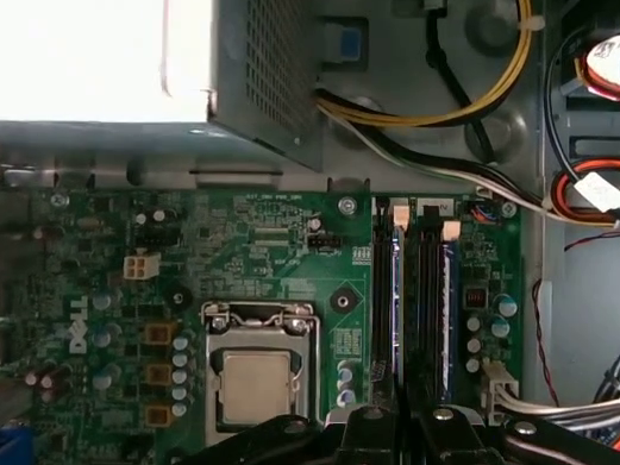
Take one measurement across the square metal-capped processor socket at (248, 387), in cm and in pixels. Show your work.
True span ≈ 3.1 cm
Edge pixels: (220, 387), (290, 387)
Span in the image = 290 - 220 = 70 px
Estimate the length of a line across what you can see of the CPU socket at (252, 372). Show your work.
True span ≈ 4.9 cm
Edge pixels: (206, 374), (315, 370)
Span in the image = √((315 - 206)² + (374 - 370)²) = 109 px
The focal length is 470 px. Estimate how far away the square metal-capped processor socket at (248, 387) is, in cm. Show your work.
Depth = focal length · true span / span in the image = 470 · 3.1 / 70 = 20.8 cm
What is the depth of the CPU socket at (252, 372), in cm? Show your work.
Depth = focal length · true span / span in the image = 470 · 4.9 / 109 = 21.1 cm
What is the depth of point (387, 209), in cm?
20.8
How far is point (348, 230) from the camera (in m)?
0.214
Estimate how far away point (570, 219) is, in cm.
19.3
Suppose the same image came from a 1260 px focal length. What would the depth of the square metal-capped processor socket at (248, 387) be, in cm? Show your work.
Depth = focal length · true span / span in the image = 1260 · 3.1 / 70 = 55.8 cm
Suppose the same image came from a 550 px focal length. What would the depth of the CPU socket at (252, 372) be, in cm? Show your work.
Depth = focal length · true span / span in the image = 550 · 4.9 / 109 = 24.7 cm
